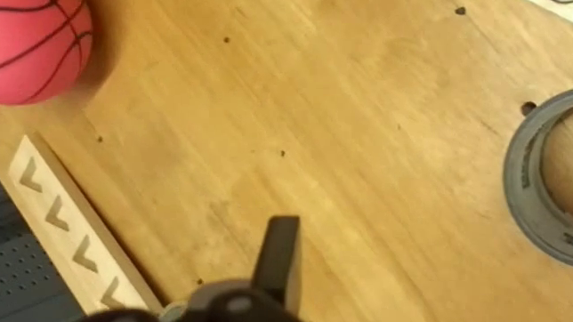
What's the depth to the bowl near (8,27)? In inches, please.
Looks like 18.7 inches.

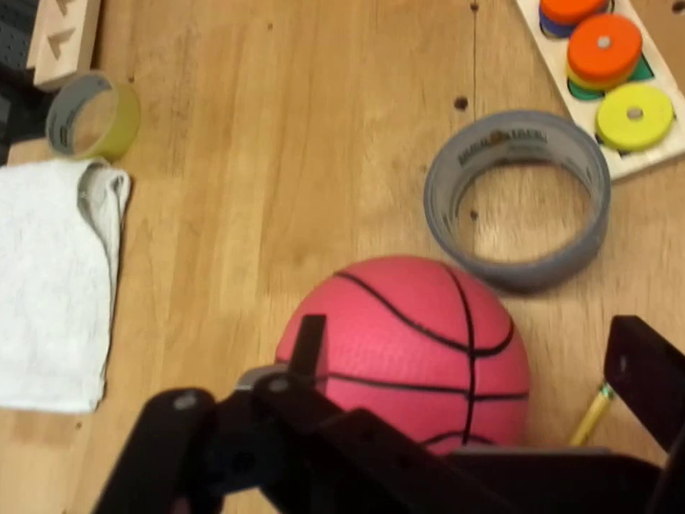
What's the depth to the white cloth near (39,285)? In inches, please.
Looks like 17.7 inches.

